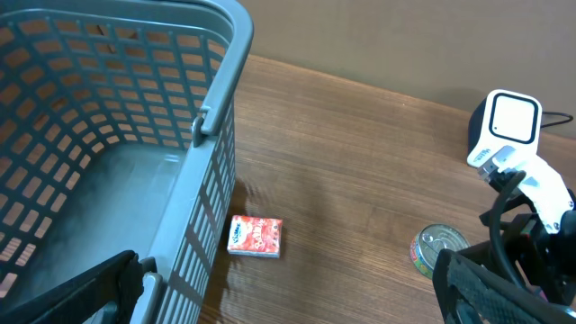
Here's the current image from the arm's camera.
Input: What's the left/right, up/down, in/out move that gets the jaws onto the grey plastic lattice basket @ <119, 73>?
Output: 21.2 centimetres to the left, 1.3 centimetres up and 30.4 centimetres forward in the gripper frame.
Input: Must the end effector translate rightward to align with the round container @ <438, 237>? Reply YES or NO.
Output: YES
Input: How far forward of the tool tip is the round container @ <438, 237>, along the tool axis?
Output: 25.6 centimetres.
